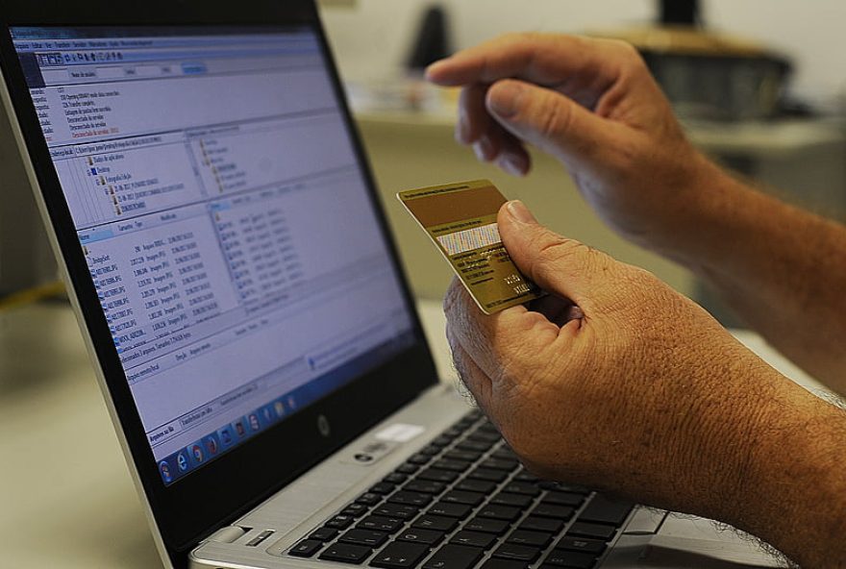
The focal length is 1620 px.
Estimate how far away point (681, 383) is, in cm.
57.5
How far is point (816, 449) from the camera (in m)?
0.58
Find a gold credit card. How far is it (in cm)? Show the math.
Position in the image: (472, 239)
Edge pixels: (434, 185), (516, 303)
Size in pixels = sqrt((516 - 434)**2 + (303 - 185)**2) = 144 px
Real size ~ 5.2 cm
Depth = focal length * real size / size in pixels = 1620 * 5.2 / 144 = 58.5 cm
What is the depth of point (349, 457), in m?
0.69
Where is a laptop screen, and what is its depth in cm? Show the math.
Position in the image: (215, 223)
Edge pixels: (138, 27), (296, 411)
Size in pixels = sqrt((296 - 138)**2 + (411 - 27)**2) = 415 px
Real size ~ 16.9 cm
Depth = focal length * real size / size in pixels = 1620 * 16.9 / 415 = 66.0 cm
